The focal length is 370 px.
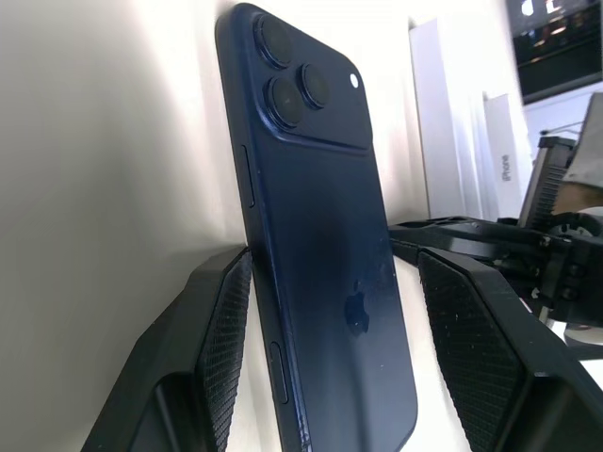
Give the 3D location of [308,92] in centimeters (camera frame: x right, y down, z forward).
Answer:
(0.3, -4.6, 12.4)

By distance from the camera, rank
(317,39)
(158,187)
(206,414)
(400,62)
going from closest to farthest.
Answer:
(206,414)
(158,187)
(317,39)
(400,62)

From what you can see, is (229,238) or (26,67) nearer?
(26,67)

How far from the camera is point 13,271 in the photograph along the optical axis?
2.56 inches

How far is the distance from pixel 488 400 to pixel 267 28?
0.366ft

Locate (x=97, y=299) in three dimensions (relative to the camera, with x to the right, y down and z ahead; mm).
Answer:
(-41, 14, 74)

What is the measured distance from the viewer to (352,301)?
0.13 meters

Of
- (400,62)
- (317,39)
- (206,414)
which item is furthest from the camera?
(400,62)

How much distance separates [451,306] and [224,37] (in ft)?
0.31

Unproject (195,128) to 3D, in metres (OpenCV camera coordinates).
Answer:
(-0.028, -0.027, 0.099)

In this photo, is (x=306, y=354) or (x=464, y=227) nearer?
(x=306, y=354)

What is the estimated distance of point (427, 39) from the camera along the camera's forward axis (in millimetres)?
237

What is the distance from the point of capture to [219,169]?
0.337 ft

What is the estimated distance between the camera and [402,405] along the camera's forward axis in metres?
0.15

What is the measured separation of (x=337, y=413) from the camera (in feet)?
0.37

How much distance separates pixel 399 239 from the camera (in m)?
0.17

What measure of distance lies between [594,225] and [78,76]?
0.668 feet

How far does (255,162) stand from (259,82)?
25 mm

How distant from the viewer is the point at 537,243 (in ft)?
0.55

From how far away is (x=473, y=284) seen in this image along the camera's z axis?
0.241 ft

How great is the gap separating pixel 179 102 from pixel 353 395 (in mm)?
105

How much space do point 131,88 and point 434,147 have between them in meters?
0.20

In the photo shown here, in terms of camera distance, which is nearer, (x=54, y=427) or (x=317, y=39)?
(x=54, y=427)
